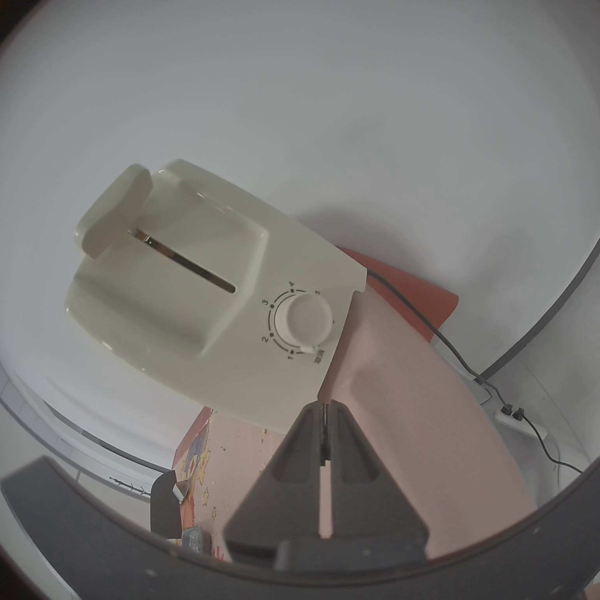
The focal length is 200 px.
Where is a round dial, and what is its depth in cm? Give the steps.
Location: (302, 315)
Edges: (278, 306), (329, 333)
Size in pixels = √((329 − 278)² + (333 − 306)²) = 58 px
True size ≈ 3.1 cm
Depth = focal length × true size ÷ size in pixels = 200 × 3.1 ÷ 58 = 10.7 cm
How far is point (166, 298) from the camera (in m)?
0.078
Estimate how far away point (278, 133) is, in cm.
19.2
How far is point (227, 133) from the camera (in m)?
0.183
